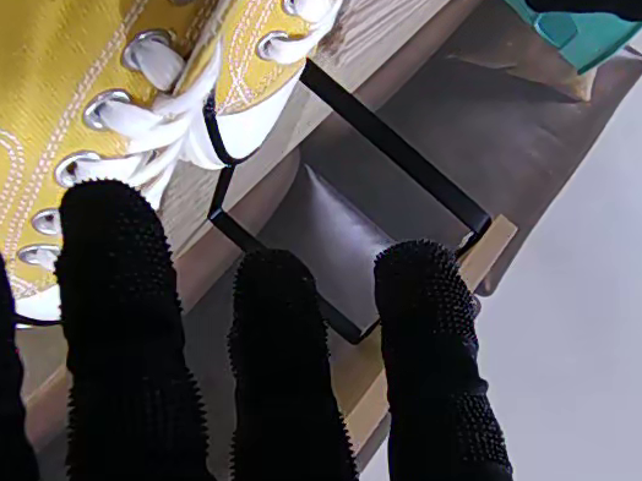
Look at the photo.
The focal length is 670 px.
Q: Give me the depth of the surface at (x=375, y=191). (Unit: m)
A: 0.617
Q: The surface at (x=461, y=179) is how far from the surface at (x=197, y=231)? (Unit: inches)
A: 10.4
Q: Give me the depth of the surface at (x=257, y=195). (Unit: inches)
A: 22.4
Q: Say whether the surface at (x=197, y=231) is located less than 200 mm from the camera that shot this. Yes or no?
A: no
